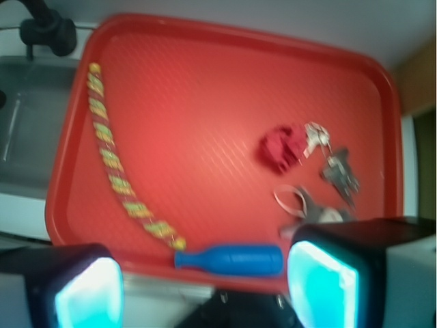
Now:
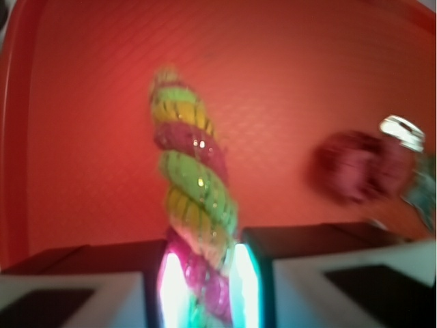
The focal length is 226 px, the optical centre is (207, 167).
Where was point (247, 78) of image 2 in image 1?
[222, 97]
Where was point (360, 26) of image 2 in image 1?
[291, 73]
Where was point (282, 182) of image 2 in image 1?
[241, 159]
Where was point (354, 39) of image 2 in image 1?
[287, 80]
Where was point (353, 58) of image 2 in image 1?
[286, 90]
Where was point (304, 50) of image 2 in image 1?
[256, 85]
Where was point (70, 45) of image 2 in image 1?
[122, 70]
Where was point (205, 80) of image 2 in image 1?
[198, 97]
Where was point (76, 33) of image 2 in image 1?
[126, 65]
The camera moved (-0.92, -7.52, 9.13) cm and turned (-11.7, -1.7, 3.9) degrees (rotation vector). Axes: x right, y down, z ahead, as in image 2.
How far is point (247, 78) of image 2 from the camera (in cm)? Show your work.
Match in image 1: (222, 97)
Lens distortion: small
With the camera's turn undone = (222, 97) rotated by (11.7, 1.7, -3.9) degrees = (224, 41)
Disparity in y = 41 − 78 = -37 px
Pixels from centre = 41 − 167 = -126 px
Depth = (focal length × move down − pixels from centre × move ahead) / disparity = (226 × (-7.52) − (-126) × 9.13) / (-37) = (-1699.52 − (-1150.38)) / (-37) = -549.14 / (-37) = 14.8 cm
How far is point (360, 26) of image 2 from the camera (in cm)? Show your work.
Match in image 1: (291, 73)
Lens distortion: too large to triangulate
Estimated depth ≈ 15.0 cm
